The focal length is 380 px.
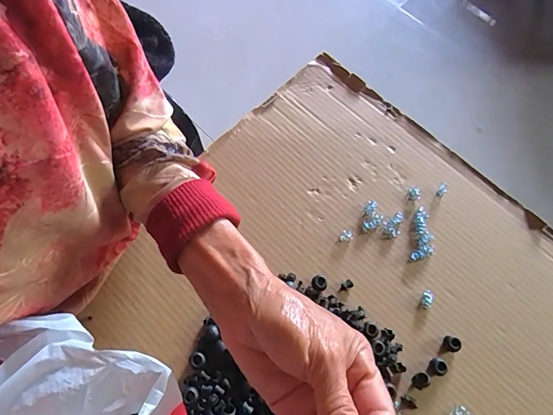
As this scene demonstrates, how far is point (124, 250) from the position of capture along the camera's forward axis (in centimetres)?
37.5

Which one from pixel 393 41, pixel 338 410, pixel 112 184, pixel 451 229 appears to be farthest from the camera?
pixel 393 41

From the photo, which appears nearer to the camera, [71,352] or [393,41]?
[71,352]

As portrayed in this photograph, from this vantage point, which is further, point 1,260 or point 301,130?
point 301,130

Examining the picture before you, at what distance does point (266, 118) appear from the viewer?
43.8 centimetres

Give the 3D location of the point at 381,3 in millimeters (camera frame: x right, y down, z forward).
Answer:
(337, -655, 1216)

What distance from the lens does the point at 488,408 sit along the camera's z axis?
348mm

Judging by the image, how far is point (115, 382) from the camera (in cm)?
23.7

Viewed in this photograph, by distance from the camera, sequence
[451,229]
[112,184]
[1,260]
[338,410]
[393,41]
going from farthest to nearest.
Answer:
1. [393,41]
2. [451,229]
3. [112,184]
4. [1,260]
5. [338,410]

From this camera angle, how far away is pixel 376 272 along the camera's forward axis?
1.265 feet

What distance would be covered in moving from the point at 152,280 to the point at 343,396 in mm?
239

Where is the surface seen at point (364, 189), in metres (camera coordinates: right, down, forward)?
(0.097, -0.020, 0.417)

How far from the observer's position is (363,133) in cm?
43.9

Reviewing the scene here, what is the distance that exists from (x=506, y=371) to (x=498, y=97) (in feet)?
3.505

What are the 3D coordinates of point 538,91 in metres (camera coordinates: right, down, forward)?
(0.785, -0.348, 1.149)

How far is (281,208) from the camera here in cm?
40.4

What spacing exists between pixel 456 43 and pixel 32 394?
138.3 cm

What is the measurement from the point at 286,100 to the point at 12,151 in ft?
1.001

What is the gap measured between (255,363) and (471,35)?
51.99 inches

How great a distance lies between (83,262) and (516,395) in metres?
0.411

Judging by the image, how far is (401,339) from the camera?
0.362m

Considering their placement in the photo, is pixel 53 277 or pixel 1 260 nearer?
pixel 1 260

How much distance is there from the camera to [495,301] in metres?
0.383
